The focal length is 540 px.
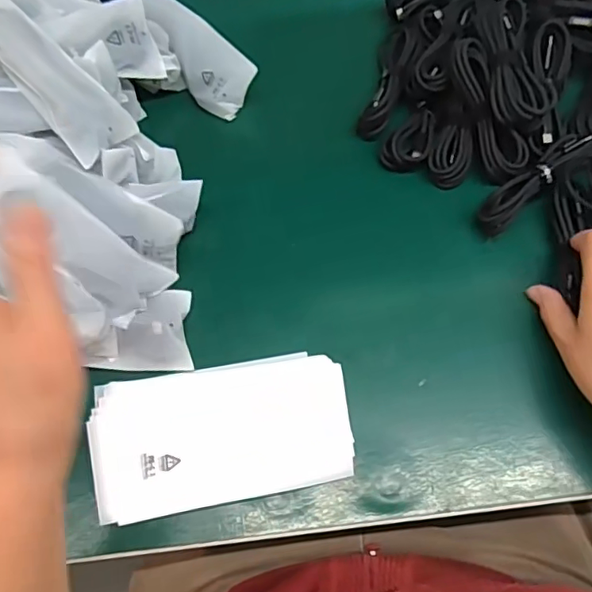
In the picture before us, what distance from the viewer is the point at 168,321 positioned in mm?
395

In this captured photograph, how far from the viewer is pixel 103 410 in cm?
37.6

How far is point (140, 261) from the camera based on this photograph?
0.402m

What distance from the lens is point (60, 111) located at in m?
0.400

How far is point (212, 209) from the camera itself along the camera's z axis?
1.650 feet

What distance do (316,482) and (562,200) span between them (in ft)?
0.944

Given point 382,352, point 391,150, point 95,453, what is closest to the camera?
point 95,453

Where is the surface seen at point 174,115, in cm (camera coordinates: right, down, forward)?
(-11.1, -16.1, 50.9)

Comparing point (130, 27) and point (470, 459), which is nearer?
point (470, 459)

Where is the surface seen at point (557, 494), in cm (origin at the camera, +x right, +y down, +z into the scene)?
(17.8, 13.6, 36.2)

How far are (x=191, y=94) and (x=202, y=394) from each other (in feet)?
0.908

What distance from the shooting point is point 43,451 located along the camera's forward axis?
237 millimetres

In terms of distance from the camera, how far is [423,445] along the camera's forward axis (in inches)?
14.93

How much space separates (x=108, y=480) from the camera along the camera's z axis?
1.163 feet

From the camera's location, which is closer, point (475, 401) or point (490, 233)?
point (475, 401)

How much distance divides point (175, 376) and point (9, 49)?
0.841 ft

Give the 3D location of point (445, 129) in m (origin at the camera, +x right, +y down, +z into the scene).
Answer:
(0.122, -0.135, 0.463)

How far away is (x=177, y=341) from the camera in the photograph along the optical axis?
0.399 metres

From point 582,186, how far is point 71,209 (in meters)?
0.378

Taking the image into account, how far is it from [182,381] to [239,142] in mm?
236

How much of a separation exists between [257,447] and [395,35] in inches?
15.02

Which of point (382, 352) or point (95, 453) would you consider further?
point (382, 352)

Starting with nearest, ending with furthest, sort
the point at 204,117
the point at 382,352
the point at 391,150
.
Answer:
the point at 382,352, the point at 391,150, the point at 204,117
